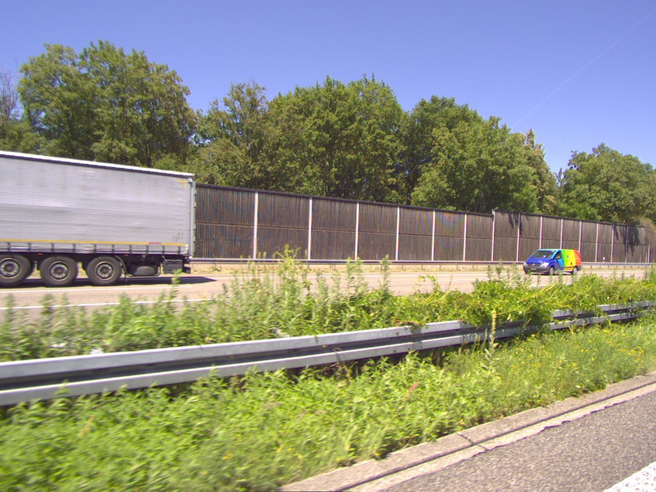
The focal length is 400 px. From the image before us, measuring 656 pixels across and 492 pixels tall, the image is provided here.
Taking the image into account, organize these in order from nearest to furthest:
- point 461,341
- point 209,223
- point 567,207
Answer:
point 461,341 → point 209,223 → point 567,207

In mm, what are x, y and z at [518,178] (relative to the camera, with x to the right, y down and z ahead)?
(18440, -6232, 39834)

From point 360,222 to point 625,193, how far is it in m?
45.9

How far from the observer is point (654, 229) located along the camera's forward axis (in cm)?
6047

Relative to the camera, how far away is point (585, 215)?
4997 centimetres

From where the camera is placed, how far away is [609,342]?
5.52 meters

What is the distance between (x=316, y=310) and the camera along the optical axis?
185 inches

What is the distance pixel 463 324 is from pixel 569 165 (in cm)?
5918

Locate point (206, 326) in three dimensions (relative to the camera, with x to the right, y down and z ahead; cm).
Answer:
(-108, 69, 354)

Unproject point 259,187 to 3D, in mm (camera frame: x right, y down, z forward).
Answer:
(-4315, -3516, 25369)

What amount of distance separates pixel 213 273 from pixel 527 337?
16.0 meters

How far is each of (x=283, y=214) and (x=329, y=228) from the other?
3.77 m

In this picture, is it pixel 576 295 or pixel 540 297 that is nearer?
pixel 540 297

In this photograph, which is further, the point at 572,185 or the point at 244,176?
the point at 572,185

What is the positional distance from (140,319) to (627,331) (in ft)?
21.1

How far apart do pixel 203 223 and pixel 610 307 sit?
12.6 meters

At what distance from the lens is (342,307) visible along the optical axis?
4.60 meters

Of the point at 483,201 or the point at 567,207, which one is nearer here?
the point at 483,201

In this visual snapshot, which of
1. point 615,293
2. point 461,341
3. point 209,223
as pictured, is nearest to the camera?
point 461,341

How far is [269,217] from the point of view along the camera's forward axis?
2597 cm

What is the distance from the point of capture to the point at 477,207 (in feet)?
132

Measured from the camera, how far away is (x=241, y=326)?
390cm

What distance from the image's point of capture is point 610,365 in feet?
16.7
